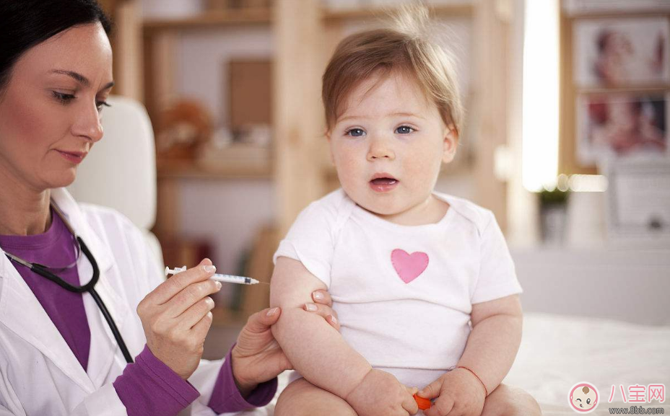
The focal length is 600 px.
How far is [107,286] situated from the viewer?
125 centimetres

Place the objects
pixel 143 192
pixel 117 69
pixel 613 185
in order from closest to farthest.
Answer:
1. pixel 143 192
2. pixel 613 185
3. pixel 117 69

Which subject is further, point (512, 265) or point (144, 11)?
point (144, 11)

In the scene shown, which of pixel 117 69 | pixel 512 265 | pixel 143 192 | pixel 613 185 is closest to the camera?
pixel 512 265

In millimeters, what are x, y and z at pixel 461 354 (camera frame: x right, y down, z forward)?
(219, 253, 1038)

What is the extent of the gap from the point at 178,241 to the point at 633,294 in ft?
7.68

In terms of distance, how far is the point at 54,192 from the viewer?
1304 mm

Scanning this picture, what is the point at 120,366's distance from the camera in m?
1.18

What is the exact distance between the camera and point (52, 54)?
3.60 feet

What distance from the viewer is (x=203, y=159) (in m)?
3.36

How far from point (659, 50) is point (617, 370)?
225cm

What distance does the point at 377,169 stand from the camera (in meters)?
1.02

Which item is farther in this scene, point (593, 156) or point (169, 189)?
point (169, 189)

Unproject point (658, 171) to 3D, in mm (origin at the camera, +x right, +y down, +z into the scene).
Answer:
(1493, -170, 2773)

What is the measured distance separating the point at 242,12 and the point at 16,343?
265cm

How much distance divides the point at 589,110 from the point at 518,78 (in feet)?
1.32

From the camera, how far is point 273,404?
119 cm

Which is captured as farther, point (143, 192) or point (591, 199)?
point (591, 199)

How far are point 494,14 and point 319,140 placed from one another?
3.44ft

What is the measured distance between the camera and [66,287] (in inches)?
44.8

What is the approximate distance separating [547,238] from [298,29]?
1589 millimetres

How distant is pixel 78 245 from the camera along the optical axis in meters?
1.25

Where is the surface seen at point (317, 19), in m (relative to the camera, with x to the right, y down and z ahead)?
(-0.09, -0.98, 3.11)
